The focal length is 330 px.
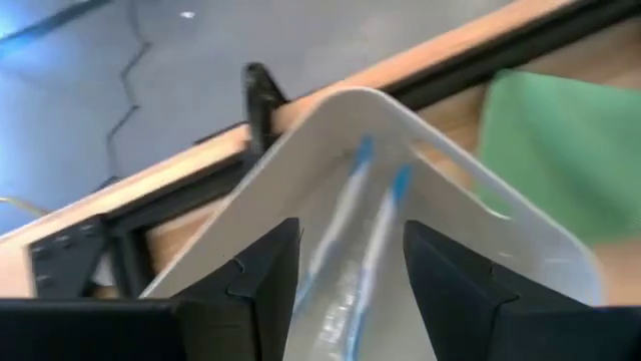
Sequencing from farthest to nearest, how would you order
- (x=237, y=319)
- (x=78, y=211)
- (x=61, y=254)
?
1. (x=78, y=211)
2. (x=61, y=254)
3. (x=237, y=319)

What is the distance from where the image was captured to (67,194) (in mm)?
1270

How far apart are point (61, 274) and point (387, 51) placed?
3.728 ft

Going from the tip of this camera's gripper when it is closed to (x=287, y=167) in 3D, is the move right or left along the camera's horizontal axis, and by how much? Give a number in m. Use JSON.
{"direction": "left", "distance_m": 0.026}

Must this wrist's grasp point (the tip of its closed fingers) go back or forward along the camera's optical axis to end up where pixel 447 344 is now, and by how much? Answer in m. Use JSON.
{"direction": "back", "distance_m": 0.034}

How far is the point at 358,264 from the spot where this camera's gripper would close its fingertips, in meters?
0.08

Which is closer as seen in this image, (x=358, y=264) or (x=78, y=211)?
(x=358, y=264)

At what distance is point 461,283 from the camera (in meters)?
0.07

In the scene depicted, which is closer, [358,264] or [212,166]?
[358,264]

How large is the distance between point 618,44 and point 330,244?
223mm

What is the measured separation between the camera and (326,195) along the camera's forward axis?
183mm

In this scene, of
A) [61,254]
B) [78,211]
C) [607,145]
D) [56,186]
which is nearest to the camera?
[607,145]

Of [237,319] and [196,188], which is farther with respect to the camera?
[196,188]

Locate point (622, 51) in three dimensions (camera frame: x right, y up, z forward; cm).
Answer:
(19.1, 8.3, 20.4)

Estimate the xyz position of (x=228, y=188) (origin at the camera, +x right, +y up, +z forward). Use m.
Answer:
(-0.063, -0.003, 0.220)

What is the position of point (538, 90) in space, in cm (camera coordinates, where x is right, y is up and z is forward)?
(12.9, 5.5, 19.3)

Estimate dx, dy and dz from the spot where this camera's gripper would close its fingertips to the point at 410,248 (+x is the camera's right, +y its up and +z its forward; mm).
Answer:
(15, 0, -16)

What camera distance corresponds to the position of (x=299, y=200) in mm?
179

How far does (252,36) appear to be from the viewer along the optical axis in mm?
1246

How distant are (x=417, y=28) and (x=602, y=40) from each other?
1044 millimetres

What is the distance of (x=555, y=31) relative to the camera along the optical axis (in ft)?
0.65

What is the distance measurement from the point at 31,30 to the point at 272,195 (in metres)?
1.95

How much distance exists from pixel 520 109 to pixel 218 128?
1.14 m

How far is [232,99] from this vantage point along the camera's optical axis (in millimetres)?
1212

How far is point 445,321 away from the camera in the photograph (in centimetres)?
7.5

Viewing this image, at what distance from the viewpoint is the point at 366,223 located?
0.18m

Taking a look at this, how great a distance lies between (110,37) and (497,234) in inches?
66.29
